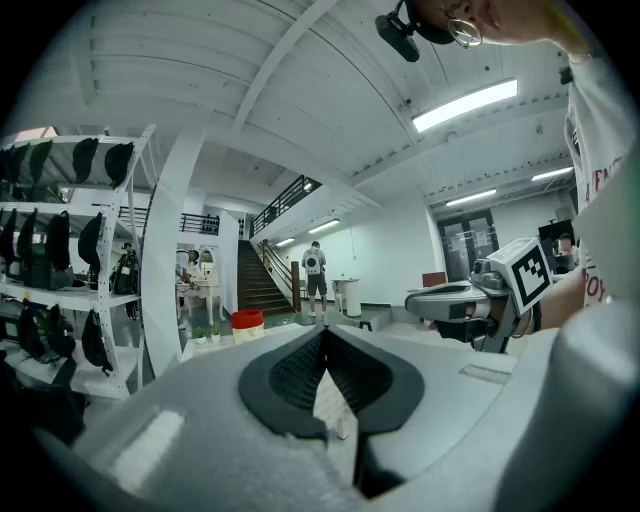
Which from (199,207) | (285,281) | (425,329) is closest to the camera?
(425,329)

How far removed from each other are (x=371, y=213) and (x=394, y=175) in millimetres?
1248

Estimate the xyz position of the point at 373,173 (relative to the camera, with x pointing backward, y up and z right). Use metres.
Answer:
(-2.224, 1.272, 0.824)

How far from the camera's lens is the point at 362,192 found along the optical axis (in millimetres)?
2796

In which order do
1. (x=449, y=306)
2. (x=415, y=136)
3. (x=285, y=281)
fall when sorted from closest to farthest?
(x=449, y=306) → (x=415, y=136) → (x=285, y=281)

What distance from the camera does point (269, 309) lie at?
333.1 centimetres

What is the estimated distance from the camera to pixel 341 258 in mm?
4353

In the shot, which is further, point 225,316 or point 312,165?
point 225,316

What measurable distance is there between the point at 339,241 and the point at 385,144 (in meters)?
2.94

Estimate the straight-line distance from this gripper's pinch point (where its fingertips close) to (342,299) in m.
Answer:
3.33

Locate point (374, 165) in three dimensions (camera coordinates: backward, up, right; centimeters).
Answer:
(-220.8, 141.5, 84.8)

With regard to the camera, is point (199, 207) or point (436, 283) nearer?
point (436, 283)

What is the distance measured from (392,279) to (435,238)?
1.45m

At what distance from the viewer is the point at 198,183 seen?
527.2cm

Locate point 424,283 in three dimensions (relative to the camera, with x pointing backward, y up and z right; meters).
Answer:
(-2.638, -0.634, 2.023)

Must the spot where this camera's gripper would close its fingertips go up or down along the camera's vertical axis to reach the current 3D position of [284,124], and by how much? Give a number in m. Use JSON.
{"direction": "up", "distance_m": 1.553}

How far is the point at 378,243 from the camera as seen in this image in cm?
354.1

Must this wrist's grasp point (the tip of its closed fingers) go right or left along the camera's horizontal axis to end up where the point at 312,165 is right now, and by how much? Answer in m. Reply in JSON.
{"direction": "left", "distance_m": 0.151}

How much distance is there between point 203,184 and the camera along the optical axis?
5.38 metres

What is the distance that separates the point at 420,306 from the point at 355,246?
3939 mm

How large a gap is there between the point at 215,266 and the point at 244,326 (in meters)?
2.94

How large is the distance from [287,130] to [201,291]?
303.7 centimetres

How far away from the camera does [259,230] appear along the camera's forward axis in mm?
5989

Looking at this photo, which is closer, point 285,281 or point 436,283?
point 436,283

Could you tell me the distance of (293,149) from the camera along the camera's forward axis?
175.2cm

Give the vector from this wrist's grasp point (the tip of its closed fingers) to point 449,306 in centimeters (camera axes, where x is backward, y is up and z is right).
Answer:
(-3.5, -1.3, 14.5)

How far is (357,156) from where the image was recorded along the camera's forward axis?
2063 millimetres
